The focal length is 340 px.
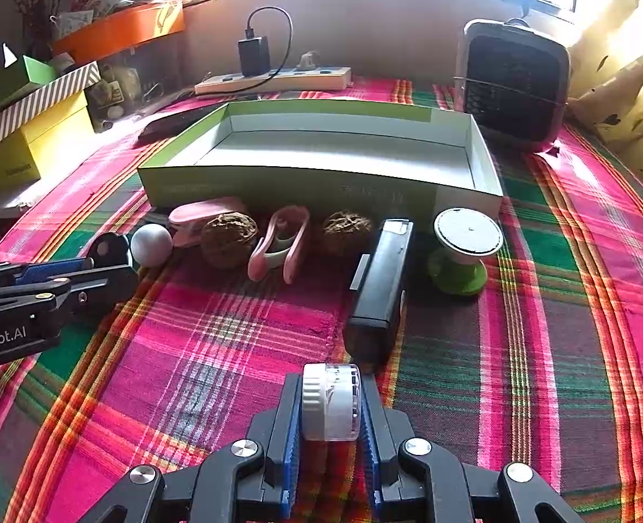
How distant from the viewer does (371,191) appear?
0.589 ft

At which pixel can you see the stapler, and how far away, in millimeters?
[380,283], 133 millimeters

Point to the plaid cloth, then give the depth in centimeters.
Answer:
[574, 315], 14.3 centimeters

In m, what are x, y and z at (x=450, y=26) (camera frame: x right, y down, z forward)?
(0.227, -0.434, 0.467)

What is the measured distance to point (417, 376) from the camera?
12.8cm

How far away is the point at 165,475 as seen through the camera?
0.063 metres

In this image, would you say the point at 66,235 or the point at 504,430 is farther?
the point at 66,235

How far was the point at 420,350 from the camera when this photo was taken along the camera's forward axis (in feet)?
0.451

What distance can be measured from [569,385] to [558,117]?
270 millimetres

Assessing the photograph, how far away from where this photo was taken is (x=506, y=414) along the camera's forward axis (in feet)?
0.363

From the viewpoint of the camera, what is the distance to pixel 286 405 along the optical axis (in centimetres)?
9.0

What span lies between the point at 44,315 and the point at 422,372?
146mm

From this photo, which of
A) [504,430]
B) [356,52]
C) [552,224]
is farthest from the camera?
[356,52]

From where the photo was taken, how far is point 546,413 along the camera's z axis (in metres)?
0.108

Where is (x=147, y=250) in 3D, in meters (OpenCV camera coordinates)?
(-0.100, -0.008, 0.174)

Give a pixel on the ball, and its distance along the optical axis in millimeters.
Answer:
(152, 244), 175 millimeters

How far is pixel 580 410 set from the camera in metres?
0.105

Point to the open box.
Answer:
[329,174]

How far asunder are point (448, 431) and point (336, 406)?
0.051 meters

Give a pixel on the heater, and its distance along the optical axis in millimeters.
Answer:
(514, 86), 255 millimeters

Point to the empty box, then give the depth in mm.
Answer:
[484, 163], 205 mm

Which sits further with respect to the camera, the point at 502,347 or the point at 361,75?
the point at 361,75

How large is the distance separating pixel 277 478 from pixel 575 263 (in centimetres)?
21.1
